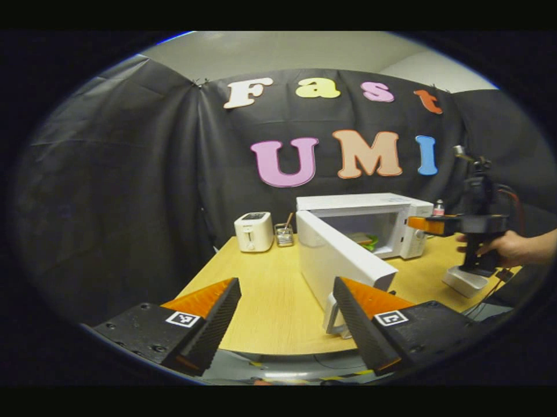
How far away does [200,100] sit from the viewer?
0.771 m

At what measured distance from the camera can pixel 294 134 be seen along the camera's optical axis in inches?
31.15

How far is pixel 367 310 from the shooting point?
87 millimetres

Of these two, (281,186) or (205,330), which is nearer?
(205,330)

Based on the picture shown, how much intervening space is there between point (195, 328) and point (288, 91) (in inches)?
38.84

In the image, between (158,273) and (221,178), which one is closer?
(158,273)

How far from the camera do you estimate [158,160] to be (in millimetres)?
621

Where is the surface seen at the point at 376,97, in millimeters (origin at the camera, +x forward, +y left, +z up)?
(700, -500, 672)

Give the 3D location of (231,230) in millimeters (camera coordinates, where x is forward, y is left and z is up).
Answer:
(927, 245, -126)

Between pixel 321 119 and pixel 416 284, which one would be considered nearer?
pixel 416 284

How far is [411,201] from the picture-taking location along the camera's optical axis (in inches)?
18.54

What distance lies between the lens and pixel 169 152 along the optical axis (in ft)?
2.233

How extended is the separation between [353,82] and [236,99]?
2.005 ft

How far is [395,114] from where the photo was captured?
0.710m

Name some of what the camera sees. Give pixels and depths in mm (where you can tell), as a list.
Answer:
- small white block [465, 281]
- white microwave [374, 217]
- sandwich [365, 238]: 541 mm
- white toaster [254, 231]: 681 mm
- desk [270, 289]: 465 mm
- microwave door [342, 260]: 220 mm

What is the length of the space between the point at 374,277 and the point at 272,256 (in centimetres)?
56.1

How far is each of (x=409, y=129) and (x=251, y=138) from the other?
2.718 ft

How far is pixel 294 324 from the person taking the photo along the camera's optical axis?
31.7 cm
